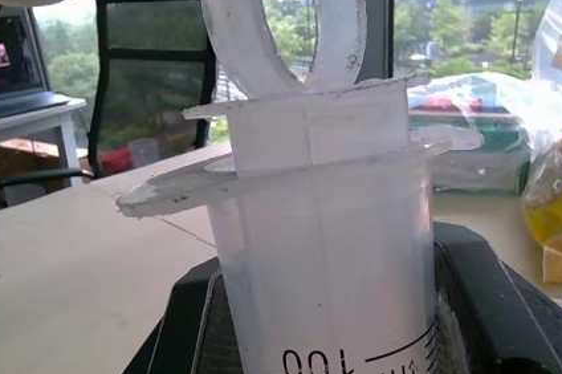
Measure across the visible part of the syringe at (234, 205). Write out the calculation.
Actual size ≈ 4.4 cm
Opposite edges: (118, 206), (430, 205)
Apparent size = √((430 - 118)² + (206 - 205)²) = 312 px
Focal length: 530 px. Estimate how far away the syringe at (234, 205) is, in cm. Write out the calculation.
Depth = focal length · actual size / apparent size = 530 · 4.4 / 312 = 7.5 cm
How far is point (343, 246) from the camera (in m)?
0.07
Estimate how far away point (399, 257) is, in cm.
7.5
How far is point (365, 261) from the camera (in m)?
0.07
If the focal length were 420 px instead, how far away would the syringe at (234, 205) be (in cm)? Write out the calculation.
Depth = focal length · actual size / apparent size = 420 · 4.4 / 312 = 5.9 cm
